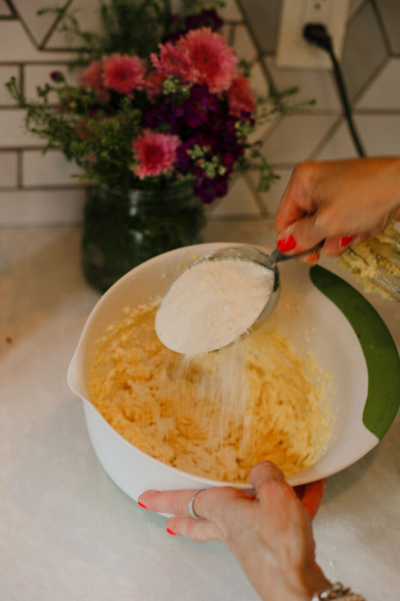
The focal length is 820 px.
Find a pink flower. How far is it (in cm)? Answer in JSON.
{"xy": [199, 59], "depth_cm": 75.2}
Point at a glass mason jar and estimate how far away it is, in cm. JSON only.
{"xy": [135, 228], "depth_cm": 81.9}
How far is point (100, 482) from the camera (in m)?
0.751
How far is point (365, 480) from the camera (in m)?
0.777
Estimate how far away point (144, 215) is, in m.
0.815
